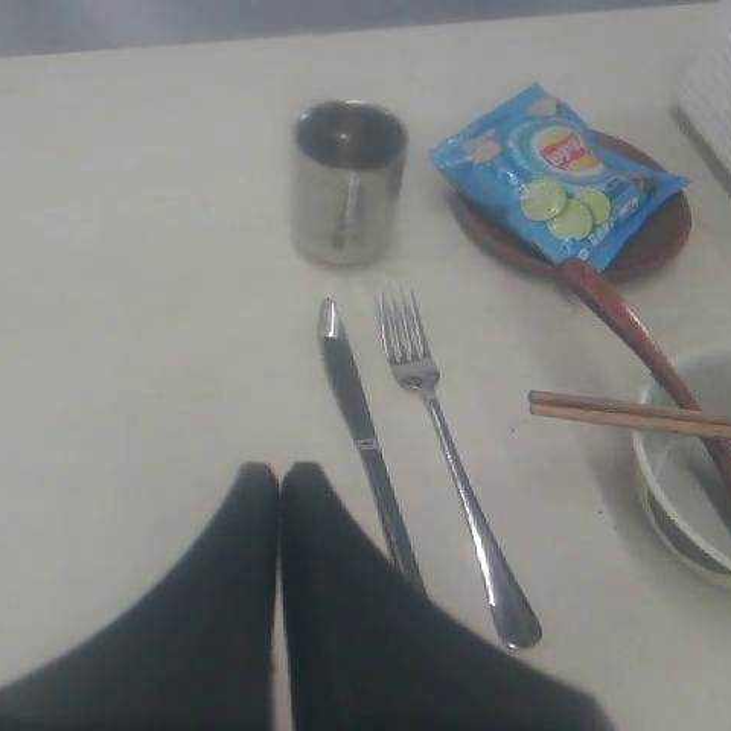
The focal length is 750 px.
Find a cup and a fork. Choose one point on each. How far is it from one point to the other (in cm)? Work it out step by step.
Cup: at (351, 143), depth ≈ 45.4 cm
Fork: at (404, 338), depth ≈ 43.7 cm
Gap in the image plane ≈ 12.1 cm
Depth gap = 45.4 − 43.7 = 1.7 cm
Total distance = √(gap in the image plane² + depth gap²) = √(12.1² + 1.7²) = 12.2 cm
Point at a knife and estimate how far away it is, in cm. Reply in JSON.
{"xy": [337, 354], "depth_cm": 42.9}
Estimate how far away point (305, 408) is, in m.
0.408
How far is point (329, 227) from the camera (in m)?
0.445
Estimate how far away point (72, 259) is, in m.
0.477
